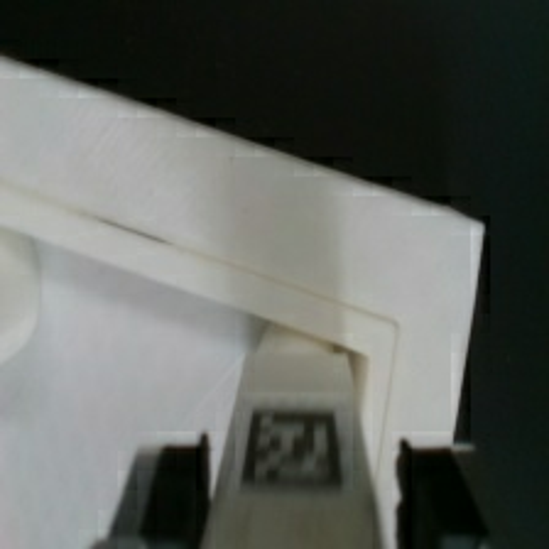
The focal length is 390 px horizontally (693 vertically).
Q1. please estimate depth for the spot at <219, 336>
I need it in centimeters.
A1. Around 14.5 centimeters

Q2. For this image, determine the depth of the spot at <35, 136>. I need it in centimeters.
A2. Around 11.6 centimeters

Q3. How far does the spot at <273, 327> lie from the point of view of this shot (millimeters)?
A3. Around 127 millimeters

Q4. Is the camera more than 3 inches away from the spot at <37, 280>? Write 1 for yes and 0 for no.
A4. 1

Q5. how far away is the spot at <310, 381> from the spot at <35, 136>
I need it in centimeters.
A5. Around 9.1 centimeters

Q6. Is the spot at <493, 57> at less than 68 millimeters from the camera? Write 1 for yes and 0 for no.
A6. 0

